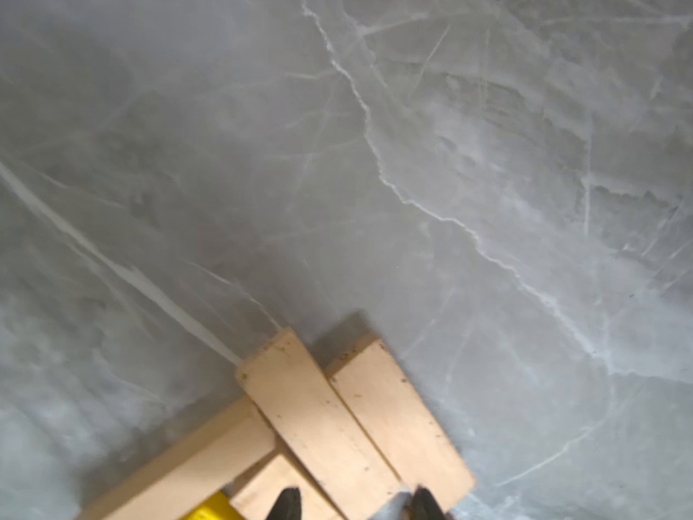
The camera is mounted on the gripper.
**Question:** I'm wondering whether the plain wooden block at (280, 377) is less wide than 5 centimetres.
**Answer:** yes

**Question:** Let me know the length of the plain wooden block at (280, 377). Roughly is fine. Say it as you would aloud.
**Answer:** eight centimetres

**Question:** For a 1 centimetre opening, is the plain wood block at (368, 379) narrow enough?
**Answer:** no

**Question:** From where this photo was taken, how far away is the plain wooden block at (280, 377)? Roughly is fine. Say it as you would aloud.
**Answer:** thirteen centimetres

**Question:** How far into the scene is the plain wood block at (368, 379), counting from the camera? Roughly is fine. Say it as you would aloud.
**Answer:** fourteen centimetres

